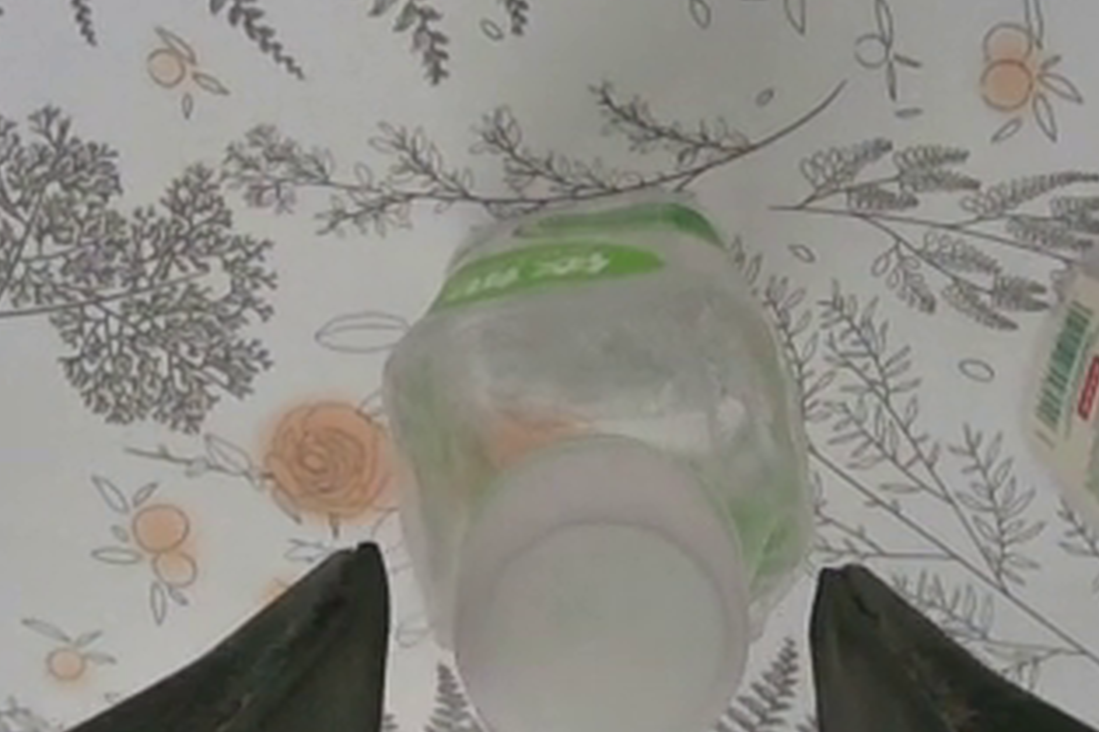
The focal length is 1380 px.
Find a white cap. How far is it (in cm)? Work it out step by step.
Location: (596, 586)
Opposite edges: (456, 605), (747, 605)
Apparent span = 747 - 456 = 291 px
True span ≈ 3.1 cm
Distance from the camera = focal length × true span / apparent span = 1380 × 3.1 / 291 = 14.7 cm
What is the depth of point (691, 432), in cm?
17.6
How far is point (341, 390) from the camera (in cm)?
30.4
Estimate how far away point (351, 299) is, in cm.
29.8
